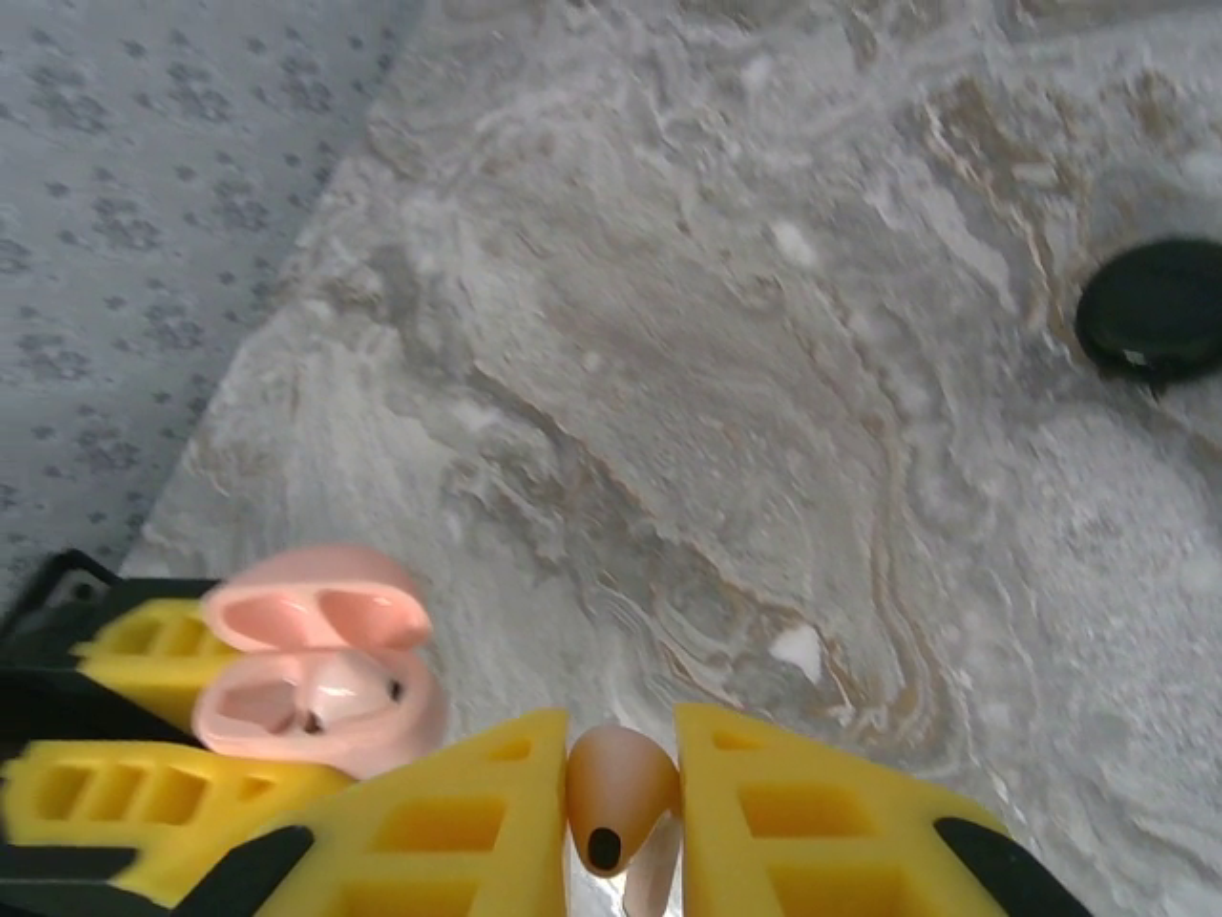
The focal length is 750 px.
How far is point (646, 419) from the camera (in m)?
0.355
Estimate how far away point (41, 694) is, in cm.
16.9
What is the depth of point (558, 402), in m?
0.389
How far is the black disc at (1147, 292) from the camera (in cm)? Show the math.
Actual span ≈ 4.6 cm
Edges: (1147, 243), (1147, 383)
Span in pixels = 383 - 243 = 140 px
Distance from the camera = focal length × actual span / span in pixels = 750 × 4.6 / 140 = 24.6 cm
